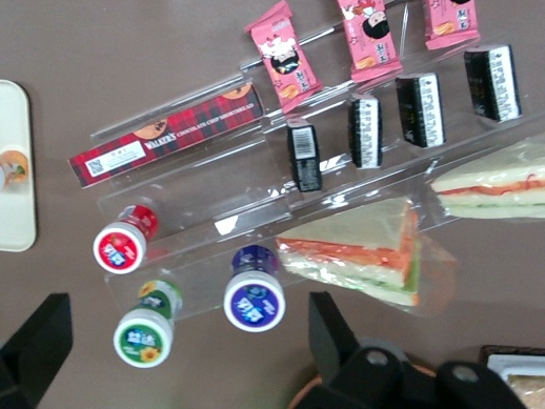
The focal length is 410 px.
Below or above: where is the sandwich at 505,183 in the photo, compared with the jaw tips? above
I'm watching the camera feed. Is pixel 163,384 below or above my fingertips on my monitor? below
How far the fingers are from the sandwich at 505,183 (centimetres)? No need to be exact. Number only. 33
